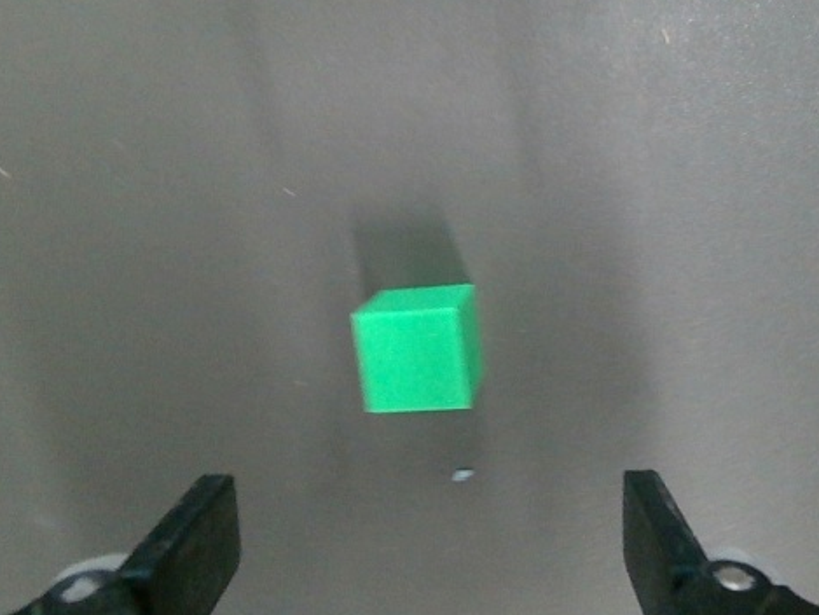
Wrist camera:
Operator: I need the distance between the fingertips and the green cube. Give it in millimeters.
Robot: It measures 69 mm.
